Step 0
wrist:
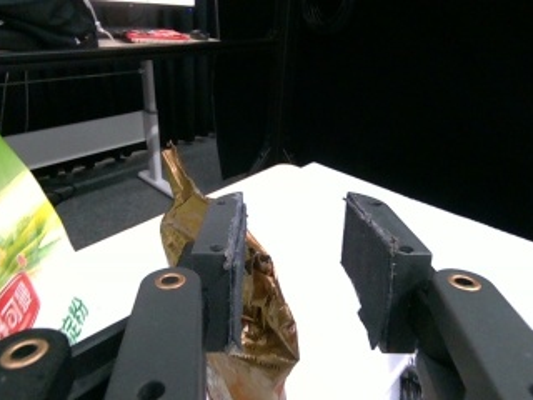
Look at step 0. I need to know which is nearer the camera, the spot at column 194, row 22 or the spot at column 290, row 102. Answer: the spot at column 290, row 102
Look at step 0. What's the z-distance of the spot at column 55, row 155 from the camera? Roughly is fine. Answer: roughly 1.5 meters
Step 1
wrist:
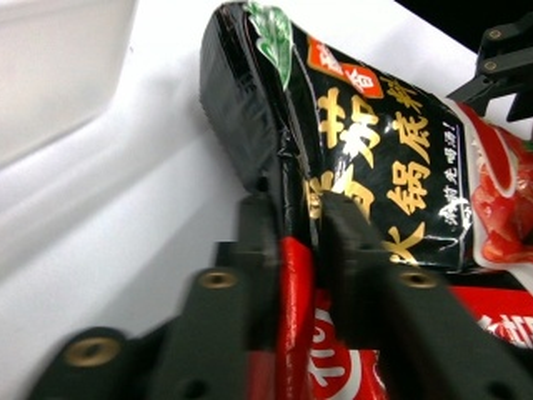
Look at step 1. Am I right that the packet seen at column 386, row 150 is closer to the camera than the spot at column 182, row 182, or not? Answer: yes
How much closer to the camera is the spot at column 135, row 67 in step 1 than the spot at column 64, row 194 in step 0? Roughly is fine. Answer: 1.6 meters
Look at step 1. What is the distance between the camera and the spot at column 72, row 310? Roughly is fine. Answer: roughly 0.1 meters
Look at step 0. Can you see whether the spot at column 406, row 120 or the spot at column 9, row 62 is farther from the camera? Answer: the spot at column 406, row 120
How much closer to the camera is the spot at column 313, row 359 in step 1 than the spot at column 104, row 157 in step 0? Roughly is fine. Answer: 2.0 meters
